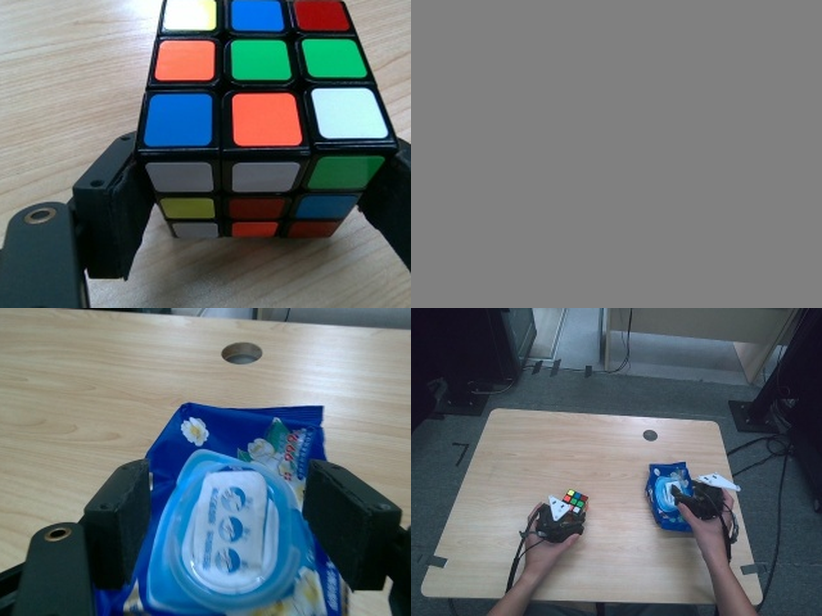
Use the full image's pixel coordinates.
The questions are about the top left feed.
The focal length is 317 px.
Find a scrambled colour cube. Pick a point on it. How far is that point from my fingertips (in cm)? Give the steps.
Where the fingertips would meet: at (251, 150), depth ≈ 11.2 cm
Scrambled colour cube: at (257, 102), depth ≈ 7.1 cm
Ahead = object depth − fingertip depth = 7.1 − 11.2 = -4.1 cm
Right of the fingertips ≈ -0.2 cm
Down from the fingertips ≈ -1.2 cm
Distance = √(ahead² + right² + down²) = √((-4.1)² + (-0.2)² + (-1.2)²) = 4.3 cm
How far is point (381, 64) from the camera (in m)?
0.161
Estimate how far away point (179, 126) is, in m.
0.068
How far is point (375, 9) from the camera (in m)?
0.188
